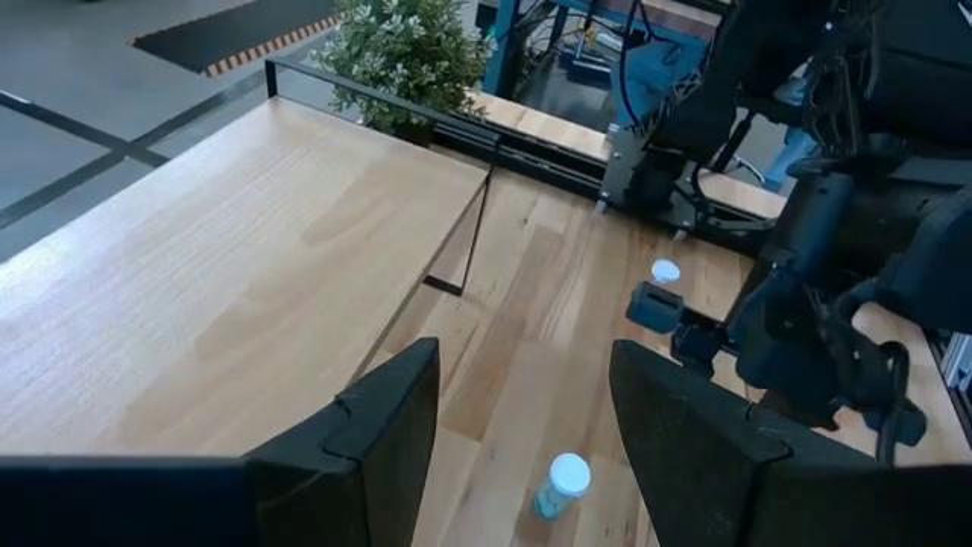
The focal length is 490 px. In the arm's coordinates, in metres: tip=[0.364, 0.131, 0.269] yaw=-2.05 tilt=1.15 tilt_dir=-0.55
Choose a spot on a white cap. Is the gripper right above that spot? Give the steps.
White cap: at (568, 468)
Spot straight below the gripper: below the picture
Offset right in the picture ≈ 0.080 m
Offset up in the picture ≈ 0.081 m
Picture right, in the arm's axes = (cos(yaw), sin(yaw)) = (cos(-2.05), sin(-2.05)) = (-0.461, -0.887)
Picture up, in the arm's axes = (-sin(yaw), cos(yaw)) = (0.887, -0.461)
Move = offset right × picture right + offset up × picture up = 0.080 × (-0.461, -0.887) + 0.081 × (0.887, -0.461) = (0.035, -0.108) m
Target = tip + move = (0.364, 0.131) + (0.035, -0.108) = (0.399, 0.023) m
Distance to move = √(0.035² + (-0.108)²) = 0.114 m
Lined up (within 0.02 m)? 0.114 ≥ 0.02, so no
